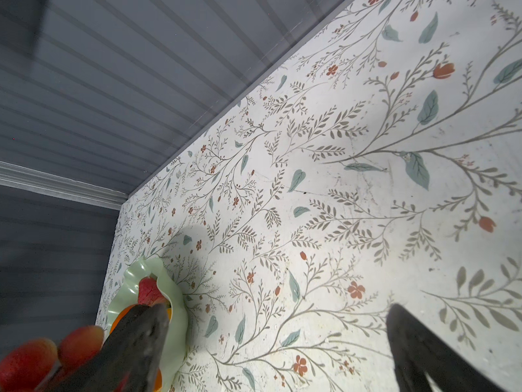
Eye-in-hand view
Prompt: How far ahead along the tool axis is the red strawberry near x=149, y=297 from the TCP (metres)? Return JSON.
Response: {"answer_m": 0.178}

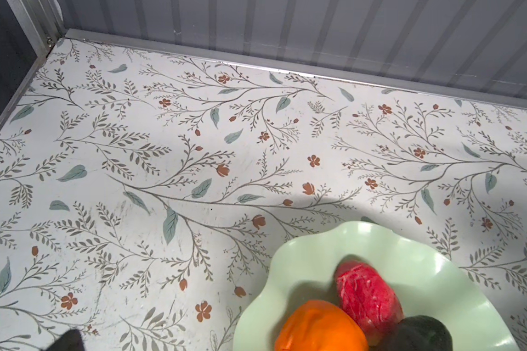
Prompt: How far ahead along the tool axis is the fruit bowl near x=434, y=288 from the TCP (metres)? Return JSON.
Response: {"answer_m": 0.145}

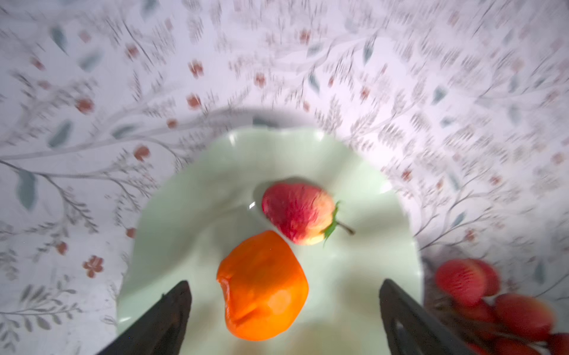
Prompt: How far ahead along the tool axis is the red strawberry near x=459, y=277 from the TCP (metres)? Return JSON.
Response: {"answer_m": 0.071}

